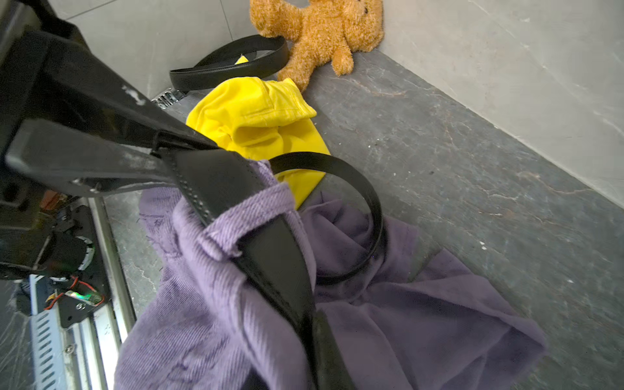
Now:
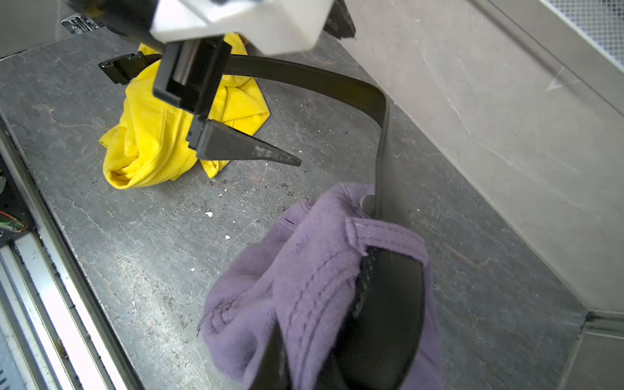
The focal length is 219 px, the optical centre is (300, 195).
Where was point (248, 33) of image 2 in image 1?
moved
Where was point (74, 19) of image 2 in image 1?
[159, 97]
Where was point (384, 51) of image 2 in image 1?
[473, 67]
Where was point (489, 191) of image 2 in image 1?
out of view
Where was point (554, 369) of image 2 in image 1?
out of view
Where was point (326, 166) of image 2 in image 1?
[409, 218]
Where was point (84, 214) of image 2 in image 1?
[151, 285]
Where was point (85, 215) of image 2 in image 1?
[152, 287]
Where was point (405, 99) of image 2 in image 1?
[511, 121]
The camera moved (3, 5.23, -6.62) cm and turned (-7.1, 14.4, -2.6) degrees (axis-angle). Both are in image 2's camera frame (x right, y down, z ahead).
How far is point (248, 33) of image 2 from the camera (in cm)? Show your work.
Same point in image 1: it moved, so can't triangulate
Depth ≈ 6.6 cm
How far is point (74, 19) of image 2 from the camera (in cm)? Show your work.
Same point in image 1: (159, 97)
Lens distortion: small, but non-square pixels can throw off triangulation
Depth ≈ 49.1 cm
